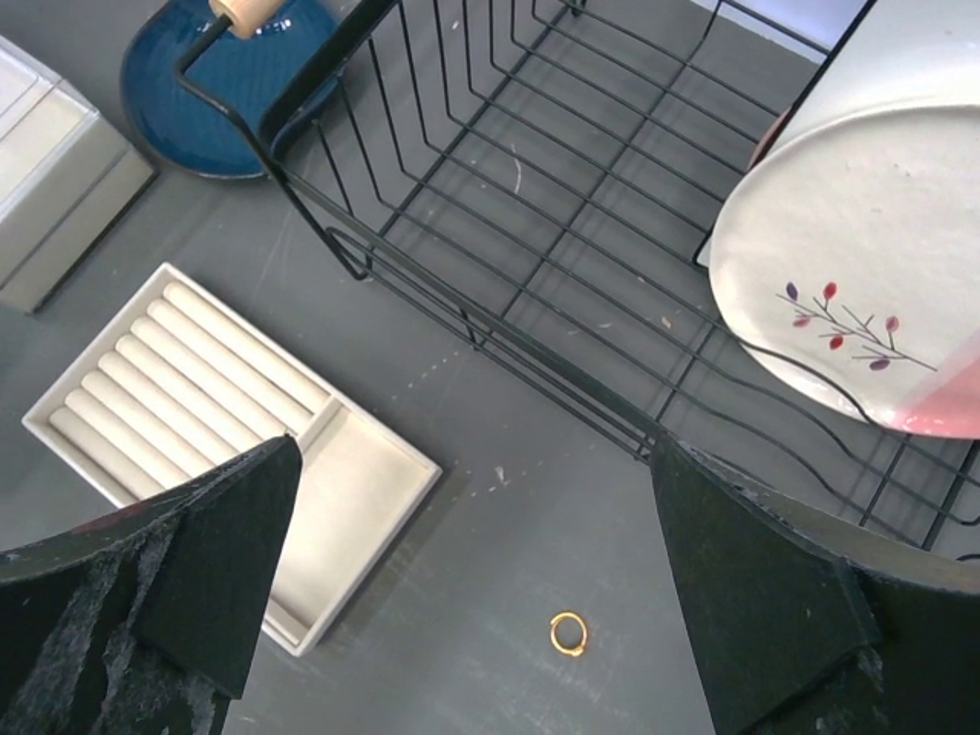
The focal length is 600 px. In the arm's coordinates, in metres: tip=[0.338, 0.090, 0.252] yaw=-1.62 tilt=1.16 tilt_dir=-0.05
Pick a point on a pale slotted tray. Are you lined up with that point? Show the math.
Pale slotted tray: at (178, 386)
Where the gripper would land if lowered straight down: (481, 511)
Offset right in the picture ≈ -0.197 m
Offset up in the picture ≈ 0.076 m
Picture right, in the arm's axes = (cos(yaw), sin(yaw)) = (cos(-1.62), sin(-1.62)) = (-0.049, -0.999)
Picture up, in the arm's axes = (-sin(yaw), cos(yaw)) = (0.999, -0.049)
Move = offset right × picture right + offset up × picture up = -0.197 × (-0.049, -0.999) + 0.076 × (0.999, -0.049) = (0.086, 0.193) m
New position = tip + move = (0.338, 0.090) + (0.086, 0.193) = (0.424, 0.283) m
Length of the move = √(0.086² + 0.193²) = 0.211 m
Lined up (within 0.02 m)? 0.211 ≥ 0.02, so no
